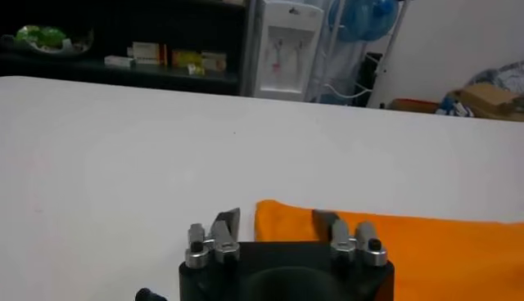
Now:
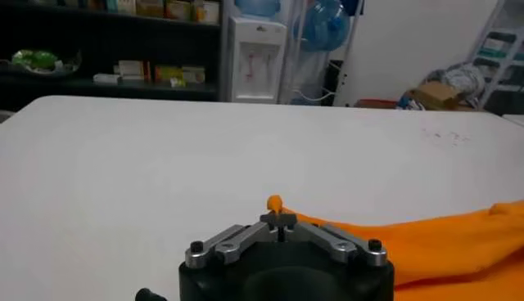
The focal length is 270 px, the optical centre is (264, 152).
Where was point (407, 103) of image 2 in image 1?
[451, 106]
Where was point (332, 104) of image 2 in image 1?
[366, 103]
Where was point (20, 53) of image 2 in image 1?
[25, 28]
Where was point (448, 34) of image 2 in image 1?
[508, 28]
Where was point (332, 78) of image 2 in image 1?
[369, 73]
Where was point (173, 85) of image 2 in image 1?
[191, 72]
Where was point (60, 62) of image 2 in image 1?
[68, 40]
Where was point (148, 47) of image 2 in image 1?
[166, 28]
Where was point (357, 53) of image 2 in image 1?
[398, 46]
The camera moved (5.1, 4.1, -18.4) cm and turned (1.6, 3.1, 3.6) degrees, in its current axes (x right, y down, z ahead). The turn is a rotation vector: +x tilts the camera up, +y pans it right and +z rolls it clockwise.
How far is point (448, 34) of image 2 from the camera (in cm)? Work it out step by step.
Match in image 1: (508, 28)
Lens distortion: small
With the camera's turn undone = (508, 28) rotated by (-1.6, -3.1, -3.6) degrees = (472, 29)
Disparity in x = 472 - 448 = 24 px
Pixels from centre = 472 - 264 = 208 px
Depth = (focal length * move right - pixels from centre * move ahead) / disparity = (270 * 5.1 - 208 * (-18.4)) / 24 = (1377 - (-3827.2)) / 24 = 5204.2 / 24 = 216.8 cm
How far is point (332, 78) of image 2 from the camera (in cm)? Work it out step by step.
Match in image 1: (369, 73)
Lens distortion: small
With the camera's turn undone = (369, 73) rotated by (-1.6, -3.1, -3.6) degrees = (347, 77)
Disparity in x = 347 - 332 = 15 px
Pixels from centre = 347 - 264 = 83 px
Depth = (focal length * move right - pixels from centre * move ahead) / disparity = (270 * 5.1 - 83 * (-18.4)) / 15 = (1377 - (-1527.2)) / 15 = 2904.2 / 15 = 193.6 cm
